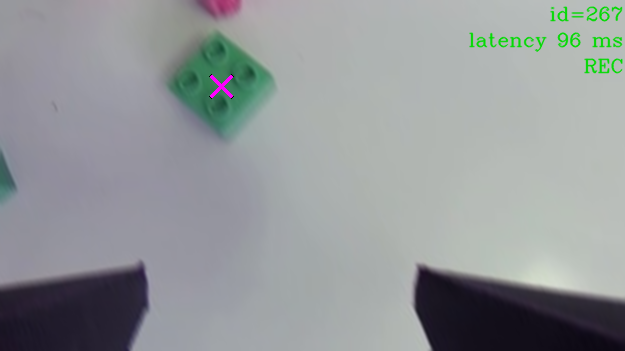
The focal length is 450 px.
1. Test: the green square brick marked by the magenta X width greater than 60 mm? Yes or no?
no
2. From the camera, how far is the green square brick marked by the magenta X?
approx. 177 mm
